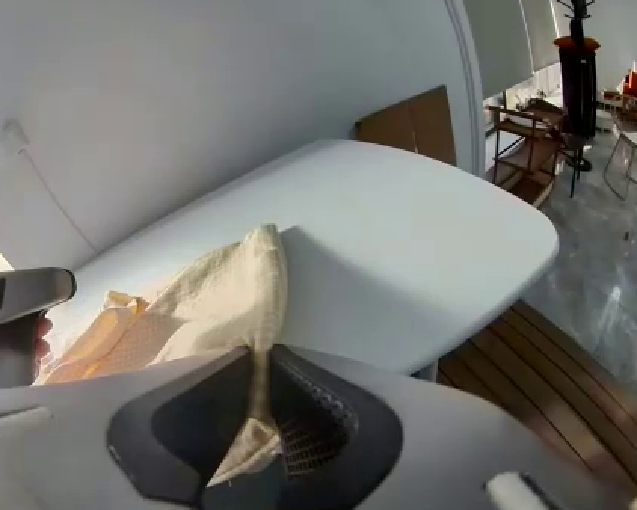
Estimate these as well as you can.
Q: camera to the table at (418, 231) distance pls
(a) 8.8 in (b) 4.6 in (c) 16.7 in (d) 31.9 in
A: a
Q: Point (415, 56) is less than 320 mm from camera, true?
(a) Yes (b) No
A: b
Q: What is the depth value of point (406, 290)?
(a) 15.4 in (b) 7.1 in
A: b
